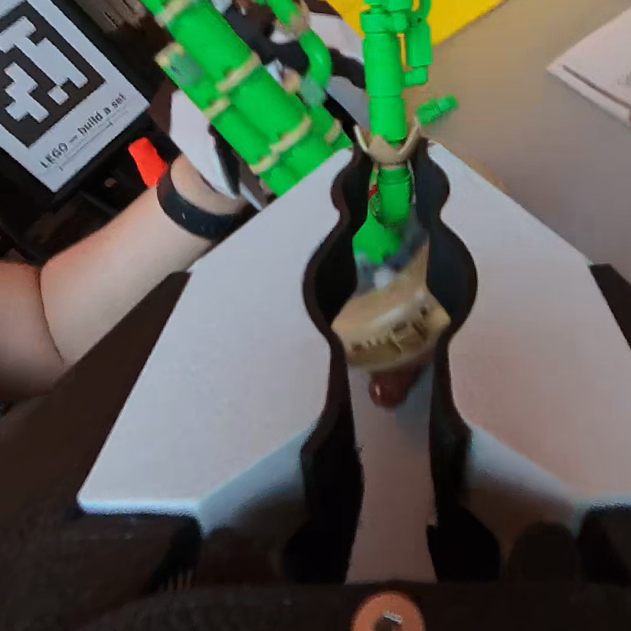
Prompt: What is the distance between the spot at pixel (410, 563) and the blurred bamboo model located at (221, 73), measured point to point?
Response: 16.4 cm or so.

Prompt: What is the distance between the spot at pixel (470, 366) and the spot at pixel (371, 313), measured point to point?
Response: 13.5 cm or so.

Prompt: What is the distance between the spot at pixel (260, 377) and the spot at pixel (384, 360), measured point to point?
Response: 14.1 cm or so.

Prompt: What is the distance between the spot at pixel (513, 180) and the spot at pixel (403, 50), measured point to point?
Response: 21.3 cm or so.

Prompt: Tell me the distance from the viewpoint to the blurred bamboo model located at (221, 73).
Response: Somewhere near 19.0 cm.

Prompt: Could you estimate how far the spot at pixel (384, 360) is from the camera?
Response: Close to 21.9 cm.

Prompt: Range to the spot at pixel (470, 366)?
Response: About 7.9 cm.

